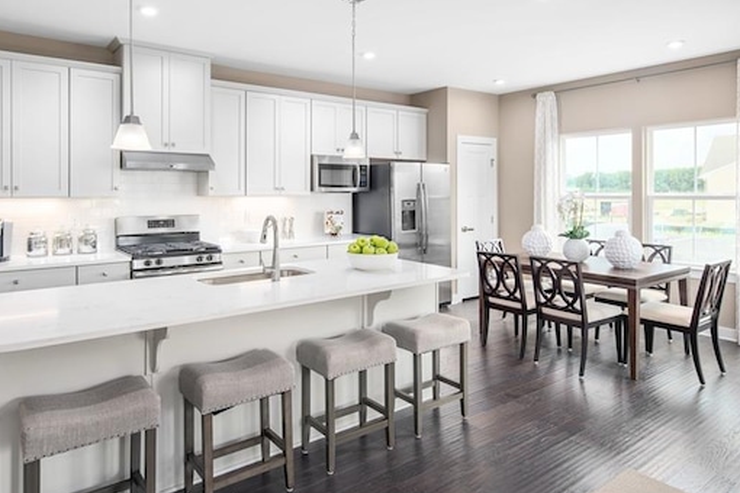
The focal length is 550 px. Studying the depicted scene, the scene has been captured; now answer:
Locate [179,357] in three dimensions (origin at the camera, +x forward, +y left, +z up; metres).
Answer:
(2.51, 0.89, -0.52)

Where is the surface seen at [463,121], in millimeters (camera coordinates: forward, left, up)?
(6839, -1135, 1528)

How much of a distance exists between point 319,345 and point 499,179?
513cm

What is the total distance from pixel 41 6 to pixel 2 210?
1.60 meters

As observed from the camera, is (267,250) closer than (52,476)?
No

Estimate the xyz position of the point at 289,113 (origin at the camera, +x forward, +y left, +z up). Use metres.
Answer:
(5.63, 0.82, 1.35)

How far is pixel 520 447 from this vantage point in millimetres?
3036

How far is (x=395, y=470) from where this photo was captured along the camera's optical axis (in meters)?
2.76

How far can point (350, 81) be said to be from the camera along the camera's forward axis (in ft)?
20.6

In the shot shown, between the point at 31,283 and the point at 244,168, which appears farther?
the point at 244,168

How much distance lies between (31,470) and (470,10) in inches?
149

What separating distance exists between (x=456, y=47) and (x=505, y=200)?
9.18 feet

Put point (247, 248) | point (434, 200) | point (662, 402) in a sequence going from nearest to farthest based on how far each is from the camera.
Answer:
point (662, 402), point (247, 248), point (434, 200)

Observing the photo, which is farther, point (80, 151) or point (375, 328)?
point (80, 151)

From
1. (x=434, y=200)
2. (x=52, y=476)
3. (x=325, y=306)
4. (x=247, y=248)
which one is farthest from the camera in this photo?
(x=434, y=200)

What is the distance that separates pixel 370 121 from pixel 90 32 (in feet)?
9.93

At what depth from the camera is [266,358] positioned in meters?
2.56

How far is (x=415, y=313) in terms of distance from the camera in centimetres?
355

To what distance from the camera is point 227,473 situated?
254cm

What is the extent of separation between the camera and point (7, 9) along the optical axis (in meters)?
3.74

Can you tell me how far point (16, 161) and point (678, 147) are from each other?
6.02 meters

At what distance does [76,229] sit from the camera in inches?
180

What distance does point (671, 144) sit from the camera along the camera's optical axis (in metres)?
5.83
